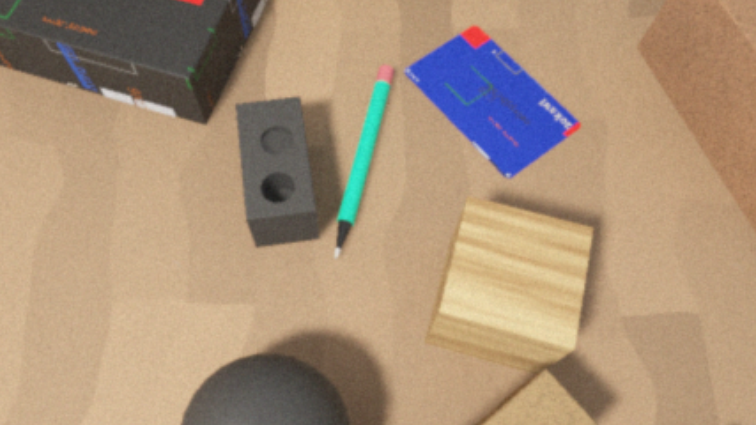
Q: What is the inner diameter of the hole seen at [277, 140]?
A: 1.6 cm
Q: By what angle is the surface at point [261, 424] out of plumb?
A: 83 deg
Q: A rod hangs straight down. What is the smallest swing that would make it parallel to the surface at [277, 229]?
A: 0 deg
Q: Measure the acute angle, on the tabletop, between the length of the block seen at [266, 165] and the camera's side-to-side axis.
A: 81 deg
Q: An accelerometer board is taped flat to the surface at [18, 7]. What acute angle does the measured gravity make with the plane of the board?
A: 90 deg
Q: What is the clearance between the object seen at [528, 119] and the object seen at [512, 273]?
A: 4.3 cm
